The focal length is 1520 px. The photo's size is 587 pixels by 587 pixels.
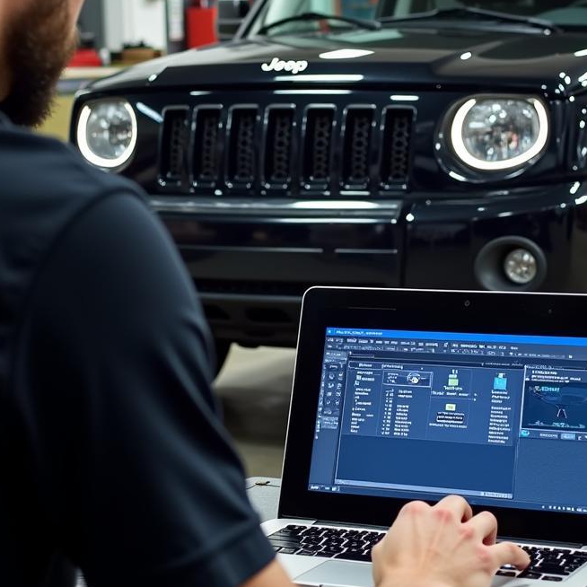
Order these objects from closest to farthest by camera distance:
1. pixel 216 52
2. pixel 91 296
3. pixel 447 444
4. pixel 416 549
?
pixel 91 296, pixel 416 549, pixel 447 444, pixel 216 52

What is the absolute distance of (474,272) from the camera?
3737 mm

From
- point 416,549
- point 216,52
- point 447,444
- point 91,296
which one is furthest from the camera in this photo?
point 216,52

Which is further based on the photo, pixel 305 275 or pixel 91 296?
pixel 305 275

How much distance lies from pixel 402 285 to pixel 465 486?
7.11ft

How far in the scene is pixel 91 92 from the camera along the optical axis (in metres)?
4.37

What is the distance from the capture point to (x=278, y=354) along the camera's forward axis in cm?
570

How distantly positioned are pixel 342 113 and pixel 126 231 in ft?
9.94

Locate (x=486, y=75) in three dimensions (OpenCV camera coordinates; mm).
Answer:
(481, -542, 3798)

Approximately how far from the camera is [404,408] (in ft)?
5.43

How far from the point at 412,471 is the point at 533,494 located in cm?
13

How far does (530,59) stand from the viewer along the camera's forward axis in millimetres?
3922

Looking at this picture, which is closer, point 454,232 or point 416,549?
point 416,549

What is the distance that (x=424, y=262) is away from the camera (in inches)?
149

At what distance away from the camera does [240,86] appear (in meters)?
4.07

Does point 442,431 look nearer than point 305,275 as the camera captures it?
Yes

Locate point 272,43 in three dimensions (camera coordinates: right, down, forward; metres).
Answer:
(-0.06, -0.74, 4.53)

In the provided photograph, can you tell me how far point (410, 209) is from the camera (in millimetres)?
3801

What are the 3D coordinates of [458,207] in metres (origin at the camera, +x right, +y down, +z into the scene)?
(0.41, -0.21, 3.76)

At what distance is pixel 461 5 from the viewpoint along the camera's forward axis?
4931 millimetres

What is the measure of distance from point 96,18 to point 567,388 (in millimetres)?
11043

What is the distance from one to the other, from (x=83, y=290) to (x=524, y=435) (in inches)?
31.4

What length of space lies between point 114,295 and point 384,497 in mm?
775
